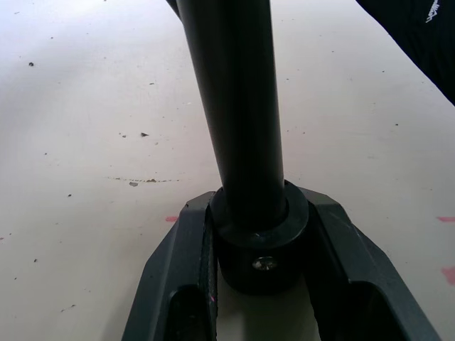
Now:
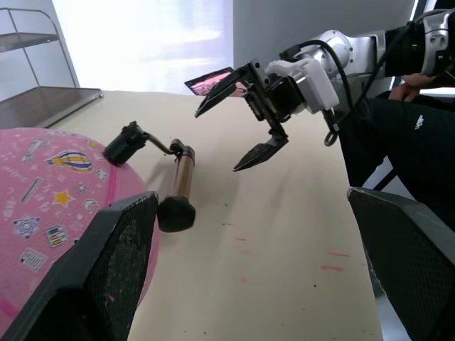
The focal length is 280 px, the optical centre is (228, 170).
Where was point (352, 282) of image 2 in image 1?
out of view
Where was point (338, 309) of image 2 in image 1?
out of view
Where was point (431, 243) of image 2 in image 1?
on the gripper
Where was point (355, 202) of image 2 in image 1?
on the gripper
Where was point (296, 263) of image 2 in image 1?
hidden
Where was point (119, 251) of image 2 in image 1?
on the gripper
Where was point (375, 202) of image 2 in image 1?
on the gripper
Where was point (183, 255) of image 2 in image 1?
out of view
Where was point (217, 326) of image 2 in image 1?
out of view
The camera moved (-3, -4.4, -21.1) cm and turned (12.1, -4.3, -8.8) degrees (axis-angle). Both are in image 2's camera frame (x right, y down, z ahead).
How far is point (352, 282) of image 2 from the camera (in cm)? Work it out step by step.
In image 1: out of view, so can't triangulate
Depth ≈ 27.1 cm
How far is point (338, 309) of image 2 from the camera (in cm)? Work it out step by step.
In image 1: out of view, so can't triangulate
Depth ≈ 24.7 cm
